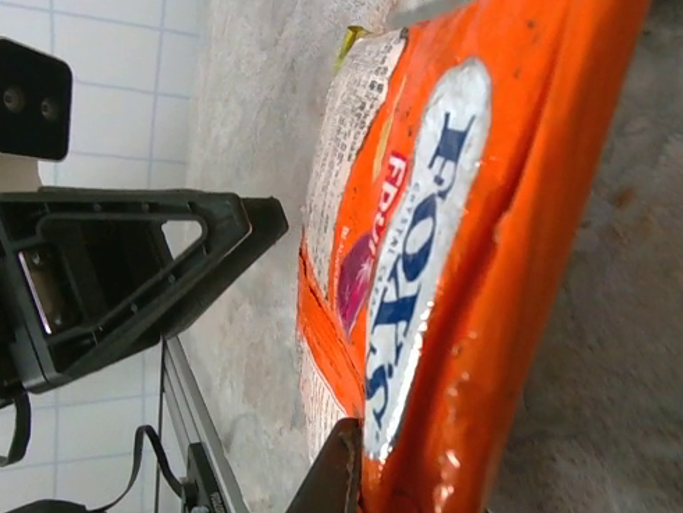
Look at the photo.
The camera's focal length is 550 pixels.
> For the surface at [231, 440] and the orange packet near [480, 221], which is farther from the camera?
surface at [231, 440]
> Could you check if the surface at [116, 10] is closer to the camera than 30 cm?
No.
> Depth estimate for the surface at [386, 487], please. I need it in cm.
6.9
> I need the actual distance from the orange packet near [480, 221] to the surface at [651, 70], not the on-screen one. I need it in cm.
6.1
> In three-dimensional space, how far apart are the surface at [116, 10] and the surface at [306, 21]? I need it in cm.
38.9
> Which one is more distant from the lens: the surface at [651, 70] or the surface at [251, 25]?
surface at [251, 25]
